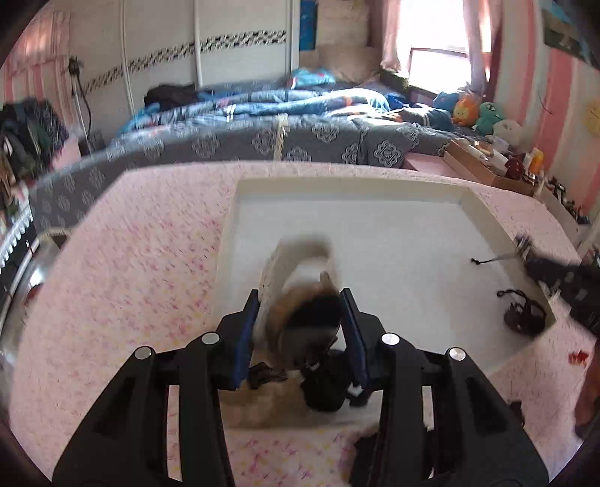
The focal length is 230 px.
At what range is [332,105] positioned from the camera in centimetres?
110.7

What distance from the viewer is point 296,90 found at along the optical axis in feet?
4.22

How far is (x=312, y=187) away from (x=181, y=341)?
0.21 meters

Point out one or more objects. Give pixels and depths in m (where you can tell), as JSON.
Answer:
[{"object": "pink patterned cloth", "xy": [131, 262], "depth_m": 0.202}, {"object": "dark bracelet", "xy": [523, 317]}, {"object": "white tray", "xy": [375, 191], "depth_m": 0.281}, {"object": "white strap", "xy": [296, 277]}]

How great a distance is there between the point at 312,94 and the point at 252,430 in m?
1.53

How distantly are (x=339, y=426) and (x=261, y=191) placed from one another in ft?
0.81

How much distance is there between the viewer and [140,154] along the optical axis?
0.56 meters

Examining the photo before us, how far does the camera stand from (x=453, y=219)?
0.27m

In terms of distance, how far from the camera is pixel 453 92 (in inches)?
39.69

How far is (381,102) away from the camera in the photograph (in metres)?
1.19

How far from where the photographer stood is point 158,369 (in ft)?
0.20

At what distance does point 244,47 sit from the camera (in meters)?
1.73

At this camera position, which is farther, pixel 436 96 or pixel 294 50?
pixel 294 50

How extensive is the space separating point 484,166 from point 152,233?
763 mm

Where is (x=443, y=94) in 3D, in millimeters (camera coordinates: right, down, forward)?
(939, -943, 1068)

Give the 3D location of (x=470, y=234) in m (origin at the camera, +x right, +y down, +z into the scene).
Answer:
(0.230, -0.006, 0.249)

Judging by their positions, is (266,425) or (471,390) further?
(266,425)

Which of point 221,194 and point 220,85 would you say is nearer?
point 221,194
